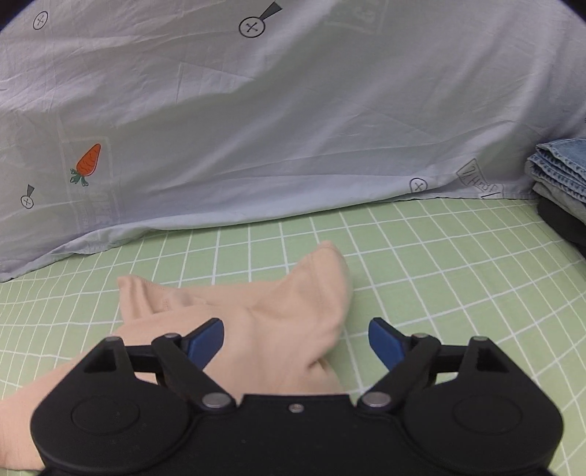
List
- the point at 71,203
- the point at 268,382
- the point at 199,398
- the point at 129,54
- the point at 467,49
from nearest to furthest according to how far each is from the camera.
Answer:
the point at 199,398, the point at 268,382, the point at 129,54, the point at 467,49, the point at 71,203

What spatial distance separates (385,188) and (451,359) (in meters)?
0.31

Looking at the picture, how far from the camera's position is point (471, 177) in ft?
1.16

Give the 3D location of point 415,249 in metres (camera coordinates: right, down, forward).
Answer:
(0.130, -0.006, 0.291)

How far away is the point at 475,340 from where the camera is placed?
8.3 centimetres

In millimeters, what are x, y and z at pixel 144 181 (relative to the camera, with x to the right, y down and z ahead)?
(-211, -99, 321)

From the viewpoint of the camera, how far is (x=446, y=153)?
33.7 cm

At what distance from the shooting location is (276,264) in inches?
11.41

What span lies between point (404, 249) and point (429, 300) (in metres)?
0.07

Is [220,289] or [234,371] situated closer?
[234,371]

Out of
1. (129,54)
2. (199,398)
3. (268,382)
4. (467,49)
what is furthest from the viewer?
(467,49)

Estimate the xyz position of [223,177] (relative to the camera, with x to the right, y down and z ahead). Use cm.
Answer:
(-10.1, -10.3, 34.3)

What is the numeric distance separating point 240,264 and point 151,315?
11.5cm

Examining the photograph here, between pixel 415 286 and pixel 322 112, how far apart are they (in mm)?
233

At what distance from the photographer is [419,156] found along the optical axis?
34.3cm

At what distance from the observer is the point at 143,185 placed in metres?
0.32

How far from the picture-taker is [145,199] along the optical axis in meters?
0.34

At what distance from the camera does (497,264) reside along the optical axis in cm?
25.9

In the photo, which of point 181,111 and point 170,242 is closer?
point 181,111

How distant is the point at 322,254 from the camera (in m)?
0.22

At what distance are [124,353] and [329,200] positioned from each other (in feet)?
1.02

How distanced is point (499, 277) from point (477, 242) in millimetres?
61

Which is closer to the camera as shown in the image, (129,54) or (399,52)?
(129,54)
